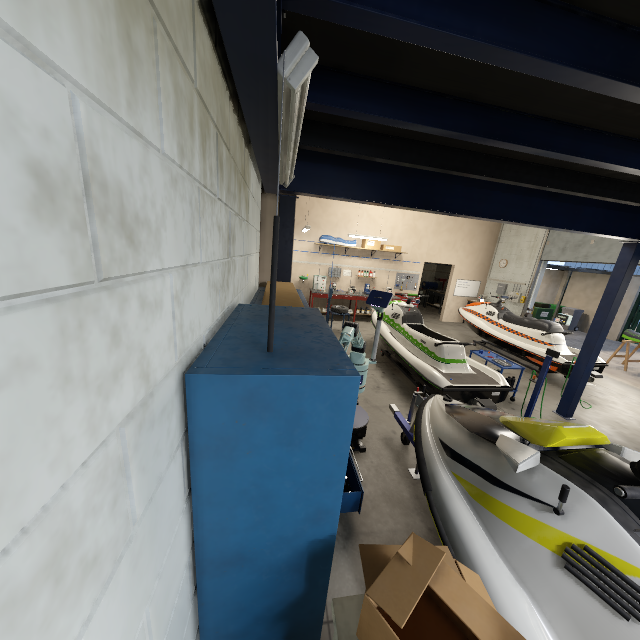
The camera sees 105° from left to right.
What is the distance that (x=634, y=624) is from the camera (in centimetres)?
79.3

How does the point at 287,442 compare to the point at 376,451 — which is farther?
the point at 376,451

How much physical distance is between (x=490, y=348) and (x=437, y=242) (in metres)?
4.03

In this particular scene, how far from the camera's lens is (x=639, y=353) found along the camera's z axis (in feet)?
24.94

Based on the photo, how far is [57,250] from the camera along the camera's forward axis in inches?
9.26

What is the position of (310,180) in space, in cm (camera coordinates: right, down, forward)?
(-9.0, -131.7, 231.7)

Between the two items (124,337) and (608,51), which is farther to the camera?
(608,51)

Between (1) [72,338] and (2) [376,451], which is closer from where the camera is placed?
(1) [72,338]

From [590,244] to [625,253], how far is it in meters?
4.10

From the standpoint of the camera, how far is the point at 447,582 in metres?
0.59

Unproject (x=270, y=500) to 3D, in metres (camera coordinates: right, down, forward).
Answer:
(-0.140, 0.512, 0.697)

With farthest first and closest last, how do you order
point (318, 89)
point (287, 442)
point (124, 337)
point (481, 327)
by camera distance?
point (481, 327)
point (318, 89)
point (287, 442)
point (124, 337)

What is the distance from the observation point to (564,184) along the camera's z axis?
7.347ft

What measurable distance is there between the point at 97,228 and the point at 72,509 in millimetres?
317

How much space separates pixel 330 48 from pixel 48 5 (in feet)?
4.60

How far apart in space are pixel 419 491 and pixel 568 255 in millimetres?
7764

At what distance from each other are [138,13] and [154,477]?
73.5 centimetres

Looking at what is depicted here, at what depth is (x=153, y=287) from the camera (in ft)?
1.38

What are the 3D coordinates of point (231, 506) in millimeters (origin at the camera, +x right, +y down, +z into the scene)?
(-246, 518, 681)

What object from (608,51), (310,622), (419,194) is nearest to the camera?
(310,622)

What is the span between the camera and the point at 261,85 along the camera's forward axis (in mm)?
803

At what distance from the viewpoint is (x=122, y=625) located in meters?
0.38

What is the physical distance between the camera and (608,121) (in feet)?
4.87
